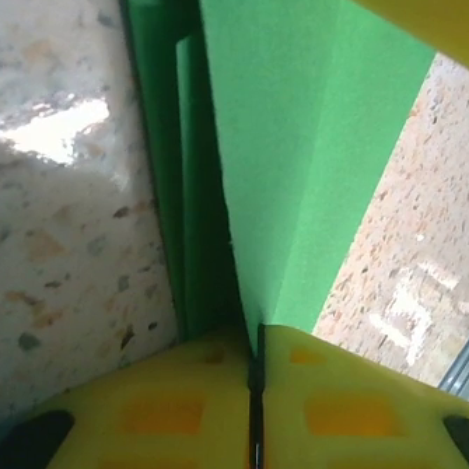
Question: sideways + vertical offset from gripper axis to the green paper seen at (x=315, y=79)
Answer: 0.8 cm right, then 4.7 cm up.

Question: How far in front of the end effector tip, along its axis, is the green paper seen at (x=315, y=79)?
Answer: 0.8 cm.

